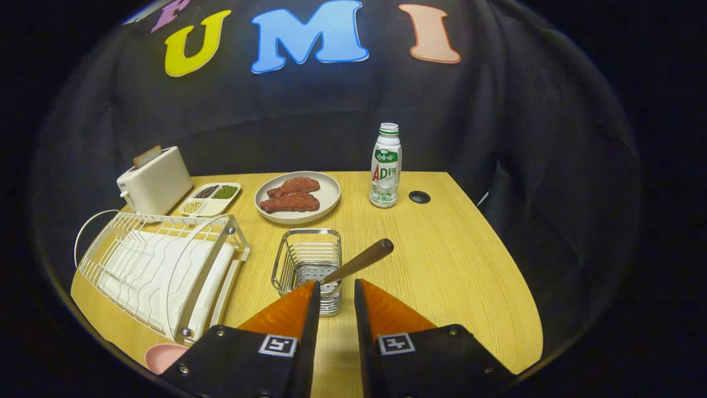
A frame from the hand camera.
Q1. Could you estimate how far the wooden worktop located at (446, 263) is from the camera (cm)?
A1. ~30.7 cm.

Q2. For my depth test, please say which of the point at (332, 179) and the bottle located at (386, 165) is the farther object.
A2. The point at (332, 179).

Q3. Taking the point at (241, 106) as the closer one, how much farther is the point at (250, 147) (cm)?
A3. ~7.8 cm.

